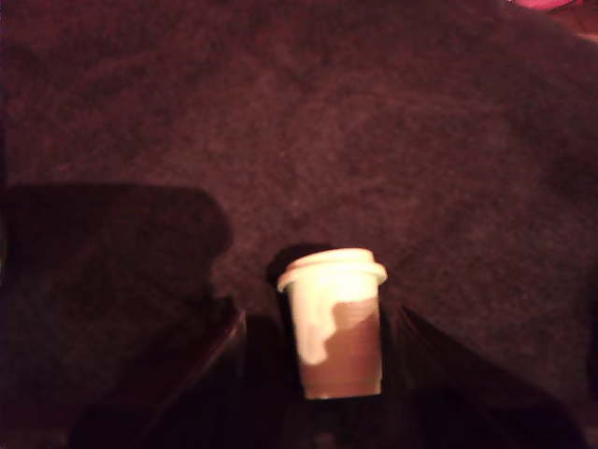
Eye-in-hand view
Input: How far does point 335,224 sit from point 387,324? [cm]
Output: 4.4
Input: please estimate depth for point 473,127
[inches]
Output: 8.3
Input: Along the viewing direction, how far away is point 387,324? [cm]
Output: 15.6
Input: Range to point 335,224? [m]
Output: 0.173
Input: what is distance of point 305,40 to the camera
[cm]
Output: 22.3
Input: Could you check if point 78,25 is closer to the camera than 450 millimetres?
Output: yep
